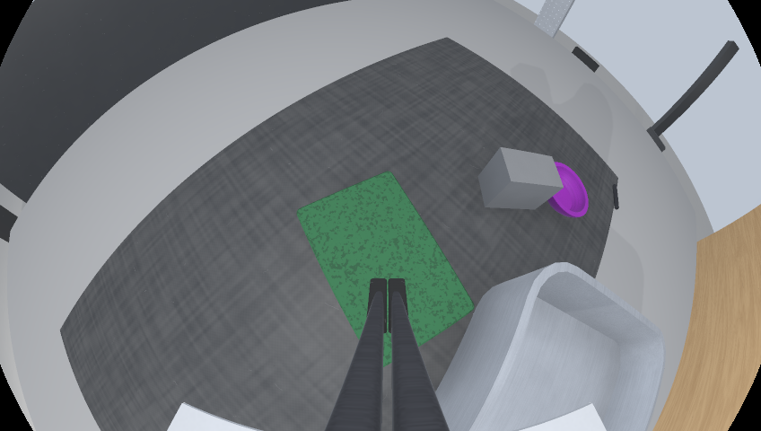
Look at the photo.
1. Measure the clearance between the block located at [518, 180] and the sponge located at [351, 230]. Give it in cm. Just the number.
6
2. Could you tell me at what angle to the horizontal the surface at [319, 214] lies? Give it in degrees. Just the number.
0
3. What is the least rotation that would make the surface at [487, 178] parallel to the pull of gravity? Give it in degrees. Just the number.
0
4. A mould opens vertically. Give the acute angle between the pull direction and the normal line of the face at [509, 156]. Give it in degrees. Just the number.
1
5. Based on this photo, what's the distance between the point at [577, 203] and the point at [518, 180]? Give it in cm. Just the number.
11
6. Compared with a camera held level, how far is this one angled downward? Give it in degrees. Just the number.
65
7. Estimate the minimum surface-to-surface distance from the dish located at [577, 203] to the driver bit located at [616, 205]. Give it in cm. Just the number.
8
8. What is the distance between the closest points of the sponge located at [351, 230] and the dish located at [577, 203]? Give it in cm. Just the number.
12
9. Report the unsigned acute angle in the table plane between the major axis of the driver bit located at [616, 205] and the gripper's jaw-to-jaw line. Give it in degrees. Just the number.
63
